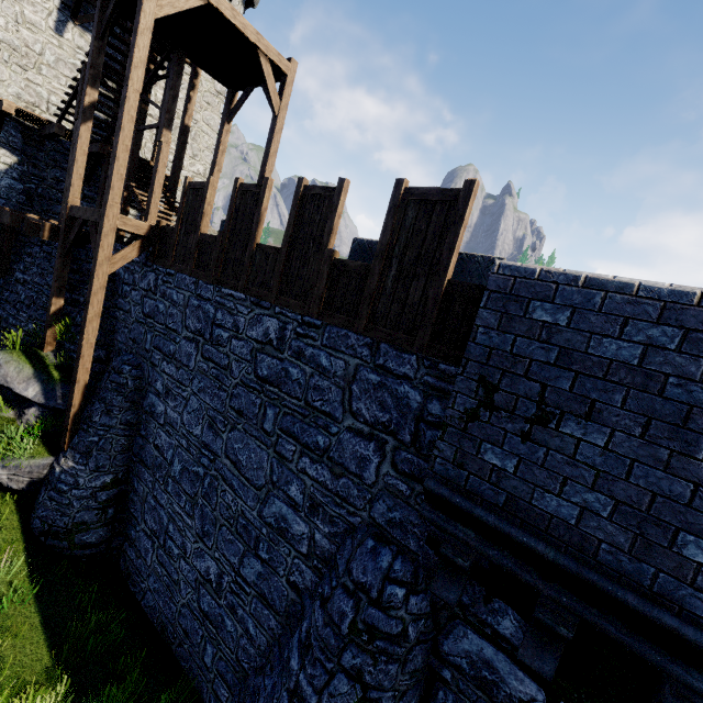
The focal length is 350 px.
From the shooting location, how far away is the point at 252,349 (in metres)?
6.67

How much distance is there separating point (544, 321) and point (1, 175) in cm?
1897

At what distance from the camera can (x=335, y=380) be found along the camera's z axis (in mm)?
5445

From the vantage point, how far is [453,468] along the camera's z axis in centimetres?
382

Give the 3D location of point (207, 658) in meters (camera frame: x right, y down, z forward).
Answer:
(-2.86, 6.08, 6.96)

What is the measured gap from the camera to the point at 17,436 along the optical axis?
9.15 meters

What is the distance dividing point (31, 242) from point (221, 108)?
40.4ft

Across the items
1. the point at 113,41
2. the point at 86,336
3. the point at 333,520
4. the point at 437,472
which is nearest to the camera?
the point at 437,472

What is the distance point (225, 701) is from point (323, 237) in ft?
28.2

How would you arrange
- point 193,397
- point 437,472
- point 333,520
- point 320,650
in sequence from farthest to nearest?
1. point 193,397
2. point 333,520
3. point 320,650
4. point 437,472

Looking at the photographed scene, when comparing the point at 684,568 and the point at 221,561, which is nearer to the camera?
the point at 684,568

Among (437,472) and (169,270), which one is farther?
(169,270)

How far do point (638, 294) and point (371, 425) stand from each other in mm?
3333

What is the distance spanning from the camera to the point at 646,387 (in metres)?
2.90

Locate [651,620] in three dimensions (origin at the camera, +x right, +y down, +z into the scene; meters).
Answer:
(2.35, 2.10, 2.75)

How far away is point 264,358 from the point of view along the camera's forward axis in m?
6.46

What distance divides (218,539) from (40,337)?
9.02 metres

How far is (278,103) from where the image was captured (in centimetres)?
1066

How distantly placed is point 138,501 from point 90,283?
218 inches

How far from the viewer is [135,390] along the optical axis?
30.1 feet

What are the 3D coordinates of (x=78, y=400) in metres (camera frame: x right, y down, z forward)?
(-6.86, 1.23, 8.84)

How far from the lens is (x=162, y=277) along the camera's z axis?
8.93 metres
